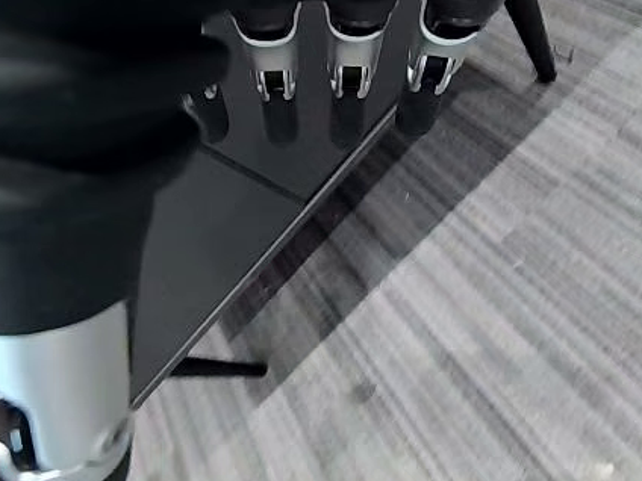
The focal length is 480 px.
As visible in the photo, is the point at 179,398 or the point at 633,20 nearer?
the point at 633,20

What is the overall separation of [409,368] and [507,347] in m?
0.149

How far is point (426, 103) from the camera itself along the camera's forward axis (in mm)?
159

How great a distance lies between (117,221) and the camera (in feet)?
0.202

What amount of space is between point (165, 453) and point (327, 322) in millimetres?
470

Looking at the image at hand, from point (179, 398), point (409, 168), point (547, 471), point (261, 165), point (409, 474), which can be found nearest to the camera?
point (261, 165)

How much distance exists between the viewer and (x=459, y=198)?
2.536 feet

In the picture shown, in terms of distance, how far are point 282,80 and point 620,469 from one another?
61.4 cm

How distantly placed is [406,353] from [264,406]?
12.02 inches

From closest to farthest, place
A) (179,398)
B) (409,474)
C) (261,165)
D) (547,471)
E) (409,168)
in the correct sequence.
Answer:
(261,165)
(547,471)
(409,474)
(409,168)
(179,398)

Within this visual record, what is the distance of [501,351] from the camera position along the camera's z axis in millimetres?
664

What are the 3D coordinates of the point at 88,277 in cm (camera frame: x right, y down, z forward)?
(-3.1, 0.5, 6.2)

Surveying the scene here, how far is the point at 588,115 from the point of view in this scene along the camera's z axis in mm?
695

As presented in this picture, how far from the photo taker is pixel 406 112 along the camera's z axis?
0.168 m

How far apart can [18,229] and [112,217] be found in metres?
0.011

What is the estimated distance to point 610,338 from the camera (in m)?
0.597

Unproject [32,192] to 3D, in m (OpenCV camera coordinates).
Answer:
(-0.031, -0.005, 0.051)

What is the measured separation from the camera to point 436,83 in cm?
15.0

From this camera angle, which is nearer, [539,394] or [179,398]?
[539,394]

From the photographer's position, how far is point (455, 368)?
695 mm

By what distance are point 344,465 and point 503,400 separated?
27.3 centimetres

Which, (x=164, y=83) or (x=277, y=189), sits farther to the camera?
(x=277, y=189)

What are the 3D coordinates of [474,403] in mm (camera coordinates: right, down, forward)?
(211, 225, 664)
